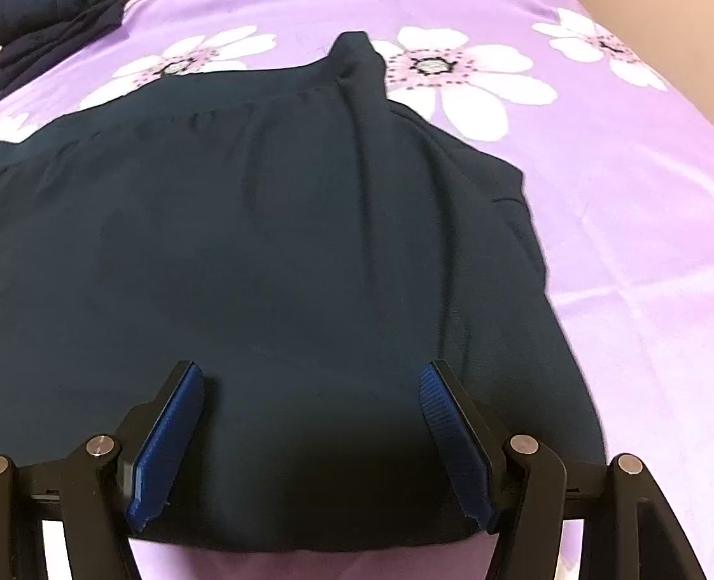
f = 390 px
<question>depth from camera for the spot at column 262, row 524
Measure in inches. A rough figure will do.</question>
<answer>4 inches</answer>
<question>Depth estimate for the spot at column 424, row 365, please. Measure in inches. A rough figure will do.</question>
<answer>5 inches</answer>
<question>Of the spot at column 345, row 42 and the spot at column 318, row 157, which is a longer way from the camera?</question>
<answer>The spot at column 345, row 42</answer>
